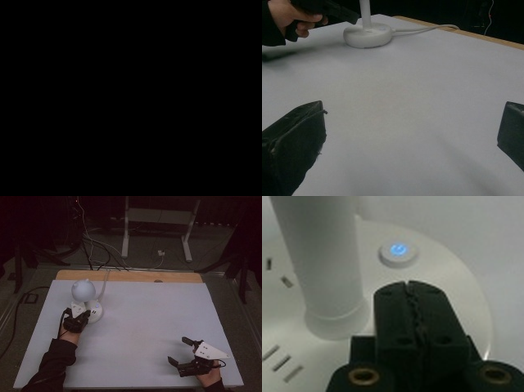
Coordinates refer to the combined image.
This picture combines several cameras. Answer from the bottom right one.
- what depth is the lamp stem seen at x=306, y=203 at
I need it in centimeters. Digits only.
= 9.6
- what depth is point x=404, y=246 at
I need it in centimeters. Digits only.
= 16.5
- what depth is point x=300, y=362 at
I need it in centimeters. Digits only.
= 13.1
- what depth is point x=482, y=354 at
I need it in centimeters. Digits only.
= 13.3
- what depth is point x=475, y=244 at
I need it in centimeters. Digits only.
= 21.3
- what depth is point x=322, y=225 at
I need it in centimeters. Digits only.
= 10.3
